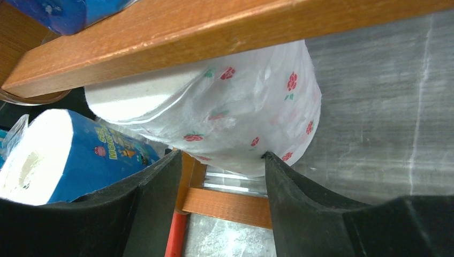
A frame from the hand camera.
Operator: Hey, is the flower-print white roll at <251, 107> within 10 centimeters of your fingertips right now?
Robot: Yep.
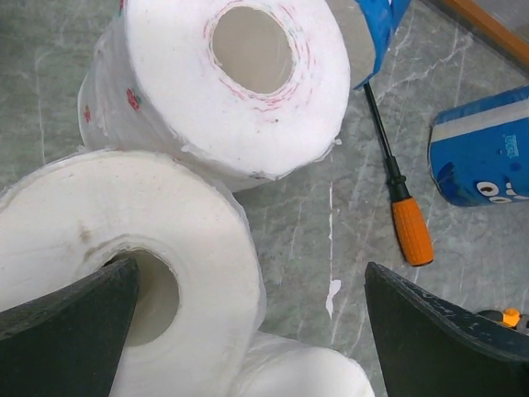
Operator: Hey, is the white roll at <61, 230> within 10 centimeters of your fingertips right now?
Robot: Yep.
